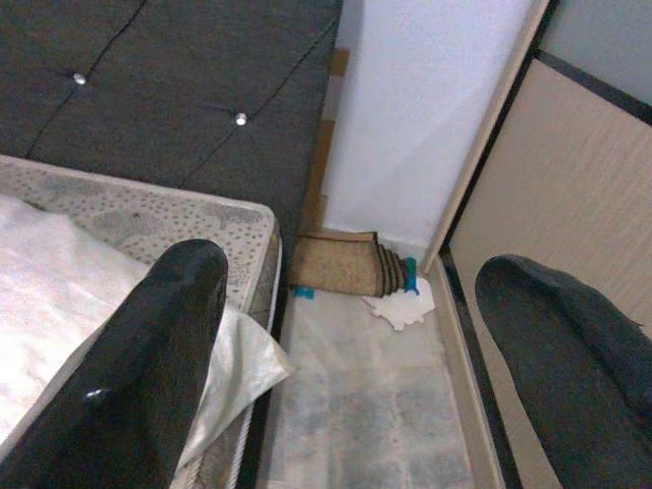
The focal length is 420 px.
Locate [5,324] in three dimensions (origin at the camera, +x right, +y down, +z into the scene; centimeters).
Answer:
(-25.4, 6.5, 32.5)

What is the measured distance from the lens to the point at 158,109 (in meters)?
0.737

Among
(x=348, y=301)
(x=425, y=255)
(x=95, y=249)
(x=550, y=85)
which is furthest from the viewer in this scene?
(x=425, y=255)

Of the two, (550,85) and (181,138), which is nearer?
(181,138)

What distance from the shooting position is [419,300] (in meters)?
1.287

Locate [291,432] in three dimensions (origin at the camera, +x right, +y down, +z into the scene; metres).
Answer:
(-0.081, 0.408, 0.886)

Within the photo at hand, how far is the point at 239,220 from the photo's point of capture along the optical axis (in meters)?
0.778

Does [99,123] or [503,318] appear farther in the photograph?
[99,123]

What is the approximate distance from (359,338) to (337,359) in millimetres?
97

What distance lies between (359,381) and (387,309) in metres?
0.274

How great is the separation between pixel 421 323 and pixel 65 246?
0.986 meters

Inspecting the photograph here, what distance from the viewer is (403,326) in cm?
118.7

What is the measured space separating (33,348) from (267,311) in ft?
1.235

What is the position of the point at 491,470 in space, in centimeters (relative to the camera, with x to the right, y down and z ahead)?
(32.9, 46.3, 83.8)

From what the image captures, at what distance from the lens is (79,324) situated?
0.346 metres

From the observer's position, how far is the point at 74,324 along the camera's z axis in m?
0.345

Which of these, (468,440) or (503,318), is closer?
(503,318)

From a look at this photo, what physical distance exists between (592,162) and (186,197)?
2.461ft

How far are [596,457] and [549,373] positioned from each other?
15mm

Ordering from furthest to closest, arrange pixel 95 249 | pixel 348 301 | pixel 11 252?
1. pixel 348 301
2. pixel 95 249
3. pixel 11 252

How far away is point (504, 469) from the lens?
807mm

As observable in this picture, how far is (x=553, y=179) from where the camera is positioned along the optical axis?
32.98 inches

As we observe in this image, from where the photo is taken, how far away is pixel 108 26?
66.3 centimetres
